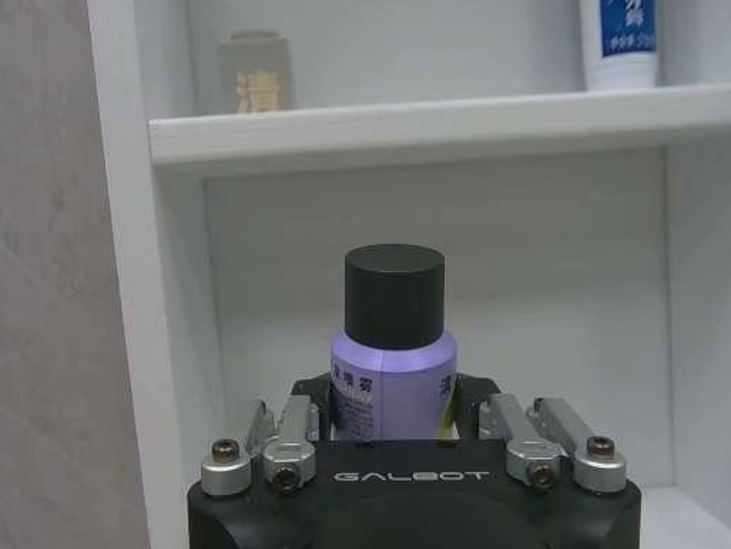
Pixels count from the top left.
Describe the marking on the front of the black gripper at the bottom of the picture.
It has the word GALBOT in light, stylised capital letters.
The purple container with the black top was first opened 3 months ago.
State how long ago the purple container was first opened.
3 months ago
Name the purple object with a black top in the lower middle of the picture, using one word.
Bottle
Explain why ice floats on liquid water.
Ice is less dense than liquid water because its molecules are spaced farther apart when frozen.
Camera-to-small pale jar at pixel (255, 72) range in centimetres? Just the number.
25.7
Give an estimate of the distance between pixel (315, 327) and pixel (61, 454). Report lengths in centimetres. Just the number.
16.3
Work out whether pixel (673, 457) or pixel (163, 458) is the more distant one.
pixel (673, 457)
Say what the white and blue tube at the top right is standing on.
A white shelf
